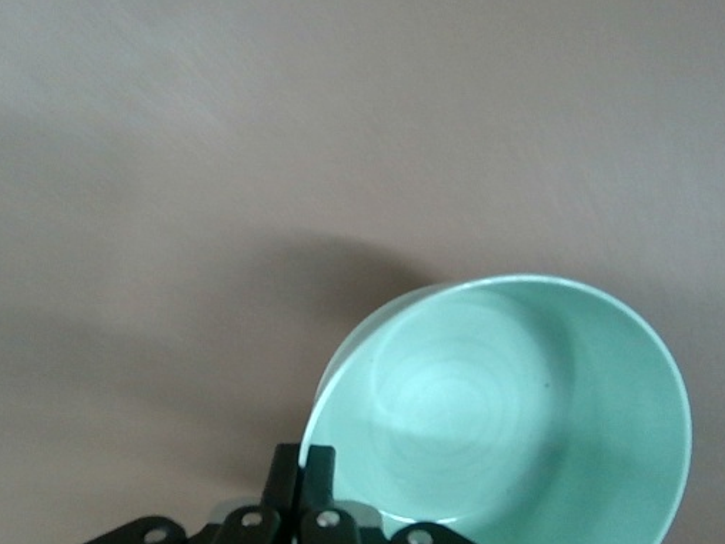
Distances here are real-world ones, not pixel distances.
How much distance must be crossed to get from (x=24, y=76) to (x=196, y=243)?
0.091m

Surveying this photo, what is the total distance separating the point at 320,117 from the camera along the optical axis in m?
0.219

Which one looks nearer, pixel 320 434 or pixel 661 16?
pixel 320 434

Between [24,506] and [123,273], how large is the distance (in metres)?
0.120

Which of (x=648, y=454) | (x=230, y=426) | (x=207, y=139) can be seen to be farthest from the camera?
(x=230, y=426)

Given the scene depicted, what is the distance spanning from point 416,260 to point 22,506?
0.684ft

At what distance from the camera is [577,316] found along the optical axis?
175 millimetres

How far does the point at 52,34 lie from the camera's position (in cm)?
20.8

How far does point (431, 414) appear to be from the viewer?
0.665ft

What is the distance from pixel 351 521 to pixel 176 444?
14.7cm

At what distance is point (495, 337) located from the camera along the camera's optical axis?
0.647 ft

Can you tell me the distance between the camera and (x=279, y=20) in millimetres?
212

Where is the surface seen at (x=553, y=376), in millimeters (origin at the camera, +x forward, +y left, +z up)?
(197, -67, -37)

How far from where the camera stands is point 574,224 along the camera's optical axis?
23.1cm

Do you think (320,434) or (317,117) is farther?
(317,117)

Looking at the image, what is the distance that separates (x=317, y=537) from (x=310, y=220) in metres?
0.138

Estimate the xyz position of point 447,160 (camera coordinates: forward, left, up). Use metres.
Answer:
(0.224, -0.034, 0.044)

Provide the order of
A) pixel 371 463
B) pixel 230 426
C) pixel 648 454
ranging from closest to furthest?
pixel 648 454 → pixel 371 463 → pixel 230 426

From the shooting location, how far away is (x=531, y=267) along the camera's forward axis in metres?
0.234

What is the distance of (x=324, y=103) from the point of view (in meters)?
0.218

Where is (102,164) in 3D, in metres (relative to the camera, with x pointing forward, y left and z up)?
(0.217, 0.104, 0.043)

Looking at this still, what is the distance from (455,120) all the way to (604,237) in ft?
0.258

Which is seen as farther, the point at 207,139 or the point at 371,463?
the point at 207,139
